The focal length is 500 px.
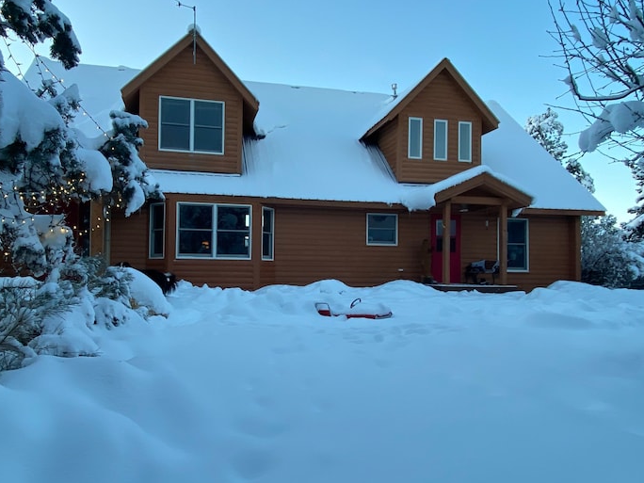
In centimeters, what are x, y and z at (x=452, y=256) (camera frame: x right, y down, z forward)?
(357, 43, 1416)

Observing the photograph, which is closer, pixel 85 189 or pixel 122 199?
pixel 85 189

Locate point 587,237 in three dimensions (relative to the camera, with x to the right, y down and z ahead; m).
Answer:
(9.36, -0.11, 18.54)

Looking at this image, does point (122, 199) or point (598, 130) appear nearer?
point (598, 130)

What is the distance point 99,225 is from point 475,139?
10.9 metres

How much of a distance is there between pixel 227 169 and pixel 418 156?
5.58 m

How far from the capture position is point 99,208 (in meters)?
10.4

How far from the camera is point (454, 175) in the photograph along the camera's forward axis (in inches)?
562

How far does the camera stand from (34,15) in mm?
3888

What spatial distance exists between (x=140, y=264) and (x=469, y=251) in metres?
9.09

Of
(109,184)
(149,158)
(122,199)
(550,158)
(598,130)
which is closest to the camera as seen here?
(598,130)

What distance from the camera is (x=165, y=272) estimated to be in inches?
446

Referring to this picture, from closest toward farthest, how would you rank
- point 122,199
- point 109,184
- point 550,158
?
1. point 109,184
2. point 122,199
3. point 550,158

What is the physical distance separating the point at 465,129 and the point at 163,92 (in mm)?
8752

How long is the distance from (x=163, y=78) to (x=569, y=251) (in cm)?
1247

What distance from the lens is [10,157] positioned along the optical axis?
2427mm

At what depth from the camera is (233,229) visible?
1231 centimetres

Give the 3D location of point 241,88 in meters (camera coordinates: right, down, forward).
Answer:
(-2.13, -3.95, 12.84)

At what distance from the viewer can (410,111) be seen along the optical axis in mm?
14650

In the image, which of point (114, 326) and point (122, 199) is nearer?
point (114, 326)

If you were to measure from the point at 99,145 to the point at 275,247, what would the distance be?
651 cm

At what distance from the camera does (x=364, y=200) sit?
43.0ft

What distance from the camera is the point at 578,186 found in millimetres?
15625
